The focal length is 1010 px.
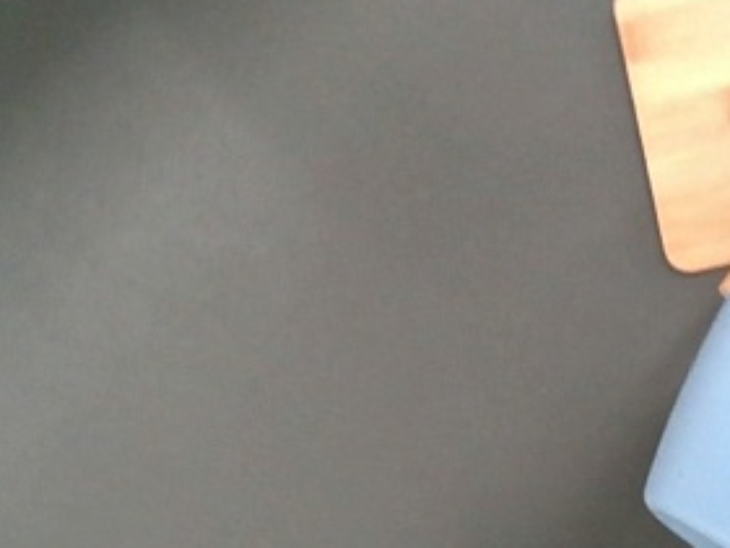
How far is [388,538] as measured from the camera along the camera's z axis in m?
0.63

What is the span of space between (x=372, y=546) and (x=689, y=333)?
0.24 meters

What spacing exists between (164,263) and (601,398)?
0.27 m

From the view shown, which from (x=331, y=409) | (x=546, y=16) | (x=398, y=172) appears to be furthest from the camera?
(x=331, y=409)

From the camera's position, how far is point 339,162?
0.59m

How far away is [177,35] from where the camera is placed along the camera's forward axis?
1.948 ft

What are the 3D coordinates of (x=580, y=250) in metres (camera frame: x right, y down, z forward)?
(0.124, -0.013, 0.567)

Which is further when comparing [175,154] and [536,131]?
[175,154]

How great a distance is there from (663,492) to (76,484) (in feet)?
1.63

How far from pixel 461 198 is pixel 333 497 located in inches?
8.10

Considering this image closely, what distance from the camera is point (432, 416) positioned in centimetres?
60.8

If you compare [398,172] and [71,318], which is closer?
[398,172]

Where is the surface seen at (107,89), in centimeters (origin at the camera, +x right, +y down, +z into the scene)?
(-14.6, -10.6, 61.0)

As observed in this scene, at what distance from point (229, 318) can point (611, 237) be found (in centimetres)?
23.4

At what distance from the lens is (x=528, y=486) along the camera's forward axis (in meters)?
0.60

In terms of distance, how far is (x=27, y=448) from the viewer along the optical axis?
0.67 m

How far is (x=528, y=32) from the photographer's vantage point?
0.55m

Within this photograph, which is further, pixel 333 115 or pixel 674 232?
pixel 333 115

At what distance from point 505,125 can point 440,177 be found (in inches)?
1.87

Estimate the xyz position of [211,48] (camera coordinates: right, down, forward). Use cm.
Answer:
(-8.4, -12.8, 59.1)

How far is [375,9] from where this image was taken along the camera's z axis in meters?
0.56

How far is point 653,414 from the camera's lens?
577mm

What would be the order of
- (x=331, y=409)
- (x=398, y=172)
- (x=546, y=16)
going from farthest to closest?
(x=331, y=409), (x=398, y=172), (x=546, y=16)
